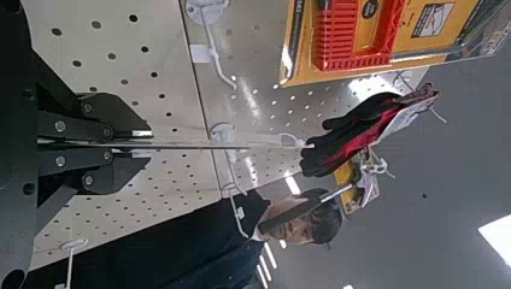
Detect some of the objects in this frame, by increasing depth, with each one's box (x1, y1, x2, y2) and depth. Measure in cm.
- black and red glove: [300, 93, 404, 177], 33.2 cm
- white metal hook: [55, 238, 89, 289], 44.1 cm
- black handled tool: [258, 184, 353, 235], 51.3 cm
- white metal hook: [362, 147, 397, 179], 54.4 cm

